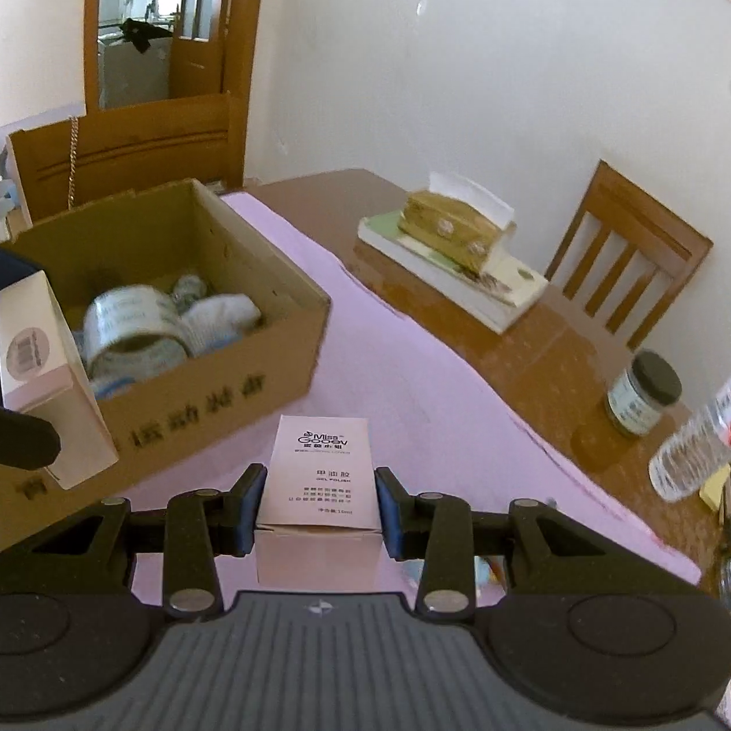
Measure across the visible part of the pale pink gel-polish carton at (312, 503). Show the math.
True span ≈ 3.5 cm
Endpoints: (261, 502), (378, 506)
Span in the image = √((378 - 261)² + (506 - 502)²) = 117 px
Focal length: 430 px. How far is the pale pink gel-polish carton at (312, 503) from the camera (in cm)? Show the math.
Depth = focal length × true span / span in the image = 430 × 3.5 / 117 = 12.9 cm
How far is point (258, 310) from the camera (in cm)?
36.9
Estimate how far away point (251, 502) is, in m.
0.116
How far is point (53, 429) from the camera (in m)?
0.109
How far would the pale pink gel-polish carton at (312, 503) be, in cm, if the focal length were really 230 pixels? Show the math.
Depth = focal length × true span / span in the image = 230 × 3.5 / 117 = 6.9 cm
